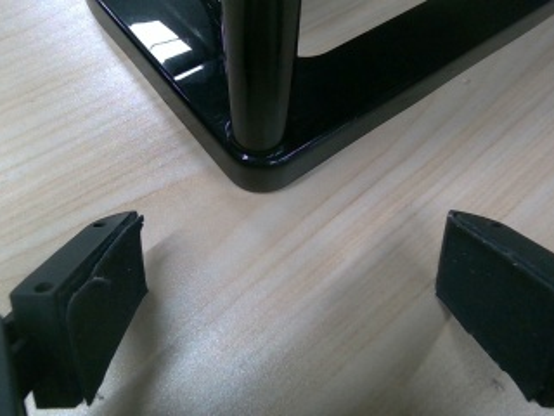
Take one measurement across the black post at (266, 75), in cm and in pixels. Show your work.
Physical size ≈ 1.5 cm
Edge pixels: (227, 75), (291, 75)
Size in the image = 291 - 227 = 64 px
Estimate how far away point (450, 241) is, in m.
0.084
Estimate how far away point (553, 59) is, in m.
0.146
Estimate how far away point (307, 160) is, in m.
0.113
